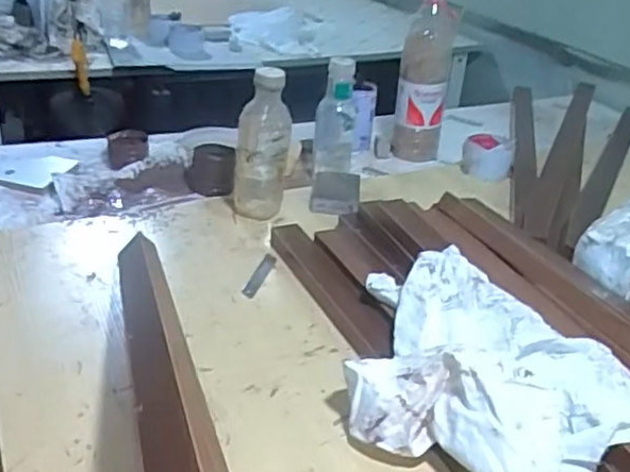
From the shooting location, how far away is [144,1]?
1.766 m

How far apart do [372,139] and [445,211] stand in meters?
0.415

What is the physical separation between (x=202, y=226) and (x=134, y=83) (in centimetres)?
78.5

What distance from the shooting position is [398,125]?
1251 mm

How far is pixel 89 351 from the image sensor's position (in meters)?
0.702

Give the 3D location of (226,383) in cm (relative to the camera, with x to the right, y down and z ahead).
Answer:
(-8.8, 14.6, 67.7)

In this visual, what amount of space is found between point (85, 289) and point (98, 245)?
10.4cm

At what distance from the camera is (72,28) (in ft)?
5.323

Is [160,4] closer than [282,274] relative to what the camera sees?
No

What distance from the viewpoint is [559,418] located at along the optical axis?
57.6 cm

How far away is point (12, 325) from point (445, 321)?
45.6 cm

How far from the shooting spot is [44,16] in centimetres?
162.2

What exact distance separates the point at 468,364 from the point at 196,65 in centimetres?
124.9

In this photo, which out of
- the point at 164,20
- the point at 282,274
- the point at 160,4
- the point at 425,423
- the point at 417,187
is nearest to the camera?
the point at 425,423

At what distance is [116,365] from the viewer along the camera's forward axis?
68.6 cm

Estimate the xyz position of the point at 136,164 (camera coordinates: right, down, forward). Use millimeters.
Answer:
(-281, -113, 1082)

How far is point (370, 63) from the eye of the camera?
1891 millimetres

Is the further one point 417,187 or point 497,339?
point 417,187

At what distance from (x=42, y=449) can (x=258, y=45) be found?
1.406m

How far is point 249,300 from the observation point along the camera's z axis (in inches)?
32.00

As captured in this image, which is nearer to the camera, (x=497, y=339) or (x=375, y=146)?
(x=497, y=339)

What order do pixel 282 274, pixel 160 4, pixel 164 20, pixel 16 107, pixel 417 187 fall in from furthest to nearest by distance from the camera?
pixel 160 4, pixel 16 107, pixel 164 20, pixel 417 187, pixel 282 274

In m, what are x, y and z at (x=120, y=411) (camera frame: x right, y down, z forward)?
(-0.178, 0.161, 0.630)
